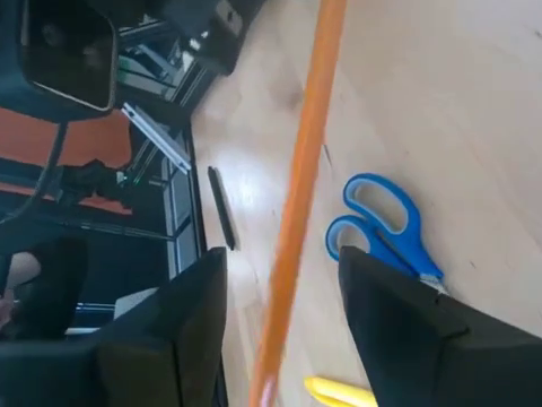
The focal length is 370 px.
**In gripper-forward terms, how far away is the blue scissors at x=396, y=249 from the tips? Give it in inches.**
About 5.2 inches.

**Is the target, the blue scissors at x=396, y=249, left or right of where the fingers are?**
Right.

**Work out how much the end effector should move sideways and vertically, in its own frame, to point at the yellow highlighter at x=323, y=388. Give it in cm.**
Right by 3.9 centimetres, then down by 17.1 centimetres.

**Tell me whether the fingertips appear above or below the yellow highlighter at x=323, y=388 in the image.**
Above.

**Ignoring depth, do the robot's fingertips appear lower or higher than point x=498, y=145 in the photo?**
Lower.

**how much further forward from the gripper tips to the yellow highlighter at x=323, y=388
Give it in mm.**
About 112 millimetres.

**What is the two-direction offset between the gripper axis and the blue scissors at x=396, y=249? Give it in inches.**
Right by 3.4 inches, then down by 2.5 inches.

